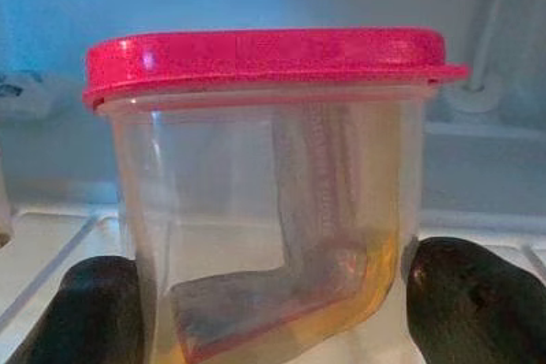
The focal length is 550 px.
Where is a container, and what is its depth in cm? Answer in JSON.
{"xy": [267, 145], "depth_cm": 9.0}
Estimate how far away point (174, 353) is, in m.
0.10
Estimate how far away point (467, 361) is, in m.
0.08
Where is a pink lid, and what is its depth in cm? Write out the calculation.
Position in the image: (200, 59)
Edge pixels: (88, 72), (444, 47)
Apparent size = sqrt((444 - 88)^2 + (72 - 47)^2) = 357 px
Actual size ≈ 5.6 cm
Distance from the camera = focal length * actual size / apparent size = 550 * 5.6 / 357 = 8.6 cm
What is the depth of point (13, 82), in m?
0.32
